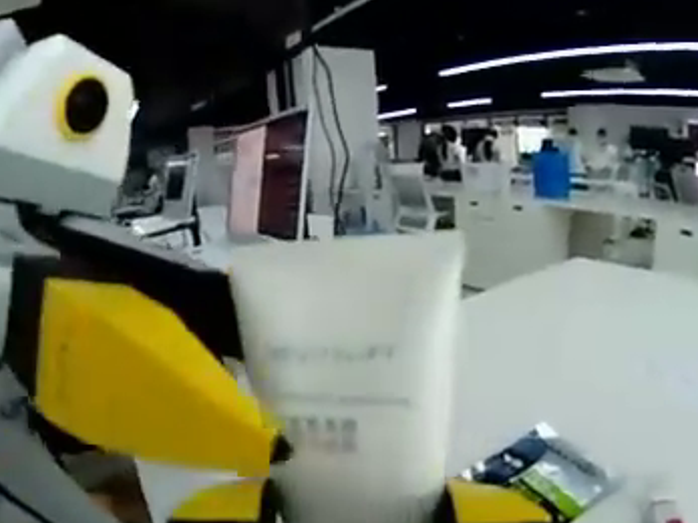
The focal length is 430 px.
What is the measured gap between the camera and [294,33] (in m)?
0.438

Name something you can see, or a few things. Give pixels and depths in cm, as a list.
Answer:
- white table [688,361]: 46.2 cm
- white plastic squeeze tube [357,441]: 9.3 cm

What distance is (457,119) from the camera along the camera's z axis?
5.554 metres

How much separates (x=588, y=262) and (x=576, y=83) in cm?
529.5

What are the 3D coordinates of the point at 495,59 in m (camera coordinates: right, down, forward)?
(1.824, -2.608, 4.700)

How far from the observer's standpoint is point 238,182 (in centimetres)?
84.5

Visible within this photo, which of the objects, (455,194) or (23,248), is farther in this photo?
(455,194)

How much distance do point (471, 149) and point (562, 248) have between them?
9.473ft

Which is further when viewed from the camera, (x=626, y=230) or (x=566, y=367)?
(x=626, y=230)

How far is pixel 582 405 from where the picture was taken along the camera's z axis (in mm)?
421

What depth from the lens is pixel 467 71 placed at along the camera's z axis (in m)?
5.244

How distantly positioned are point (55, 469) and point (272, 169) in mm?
576

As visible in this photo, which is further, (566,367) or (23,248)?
(566,367)

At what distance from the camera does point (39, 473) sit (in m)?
0.208

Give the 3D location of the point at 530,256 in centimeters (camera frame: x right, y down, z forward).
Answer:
(120.2, -4.9, 263.4)

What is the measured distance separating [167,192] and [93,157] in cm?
163.9

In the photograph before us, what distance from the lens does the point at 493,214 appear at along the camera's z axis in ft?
9.210

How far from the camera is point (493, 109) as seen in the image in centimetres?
547.8
